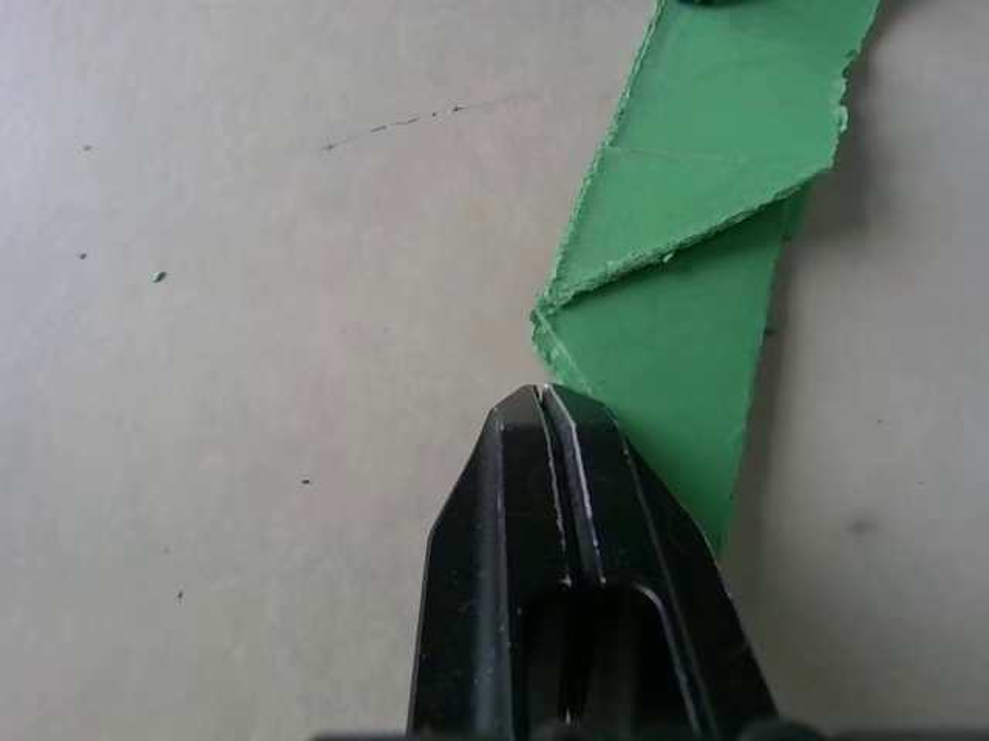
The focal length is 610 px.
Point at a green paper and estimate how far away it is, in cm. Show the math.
Location: (730, 119)
Edge pixels: (574, 210), (773, 268)
Apparent size = √((773 − 574)² + (268 − 210)²) = 207 px
True size ≈ 3.5 cm
Distance from the camera = focal length × true size ÷ apparent size = 610 × 3.5 ÷ 207 = 10.3 cm
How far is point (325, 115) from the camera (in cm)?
12.9
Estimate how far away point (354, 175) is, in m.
0.123
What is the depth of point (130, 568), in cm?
10.1
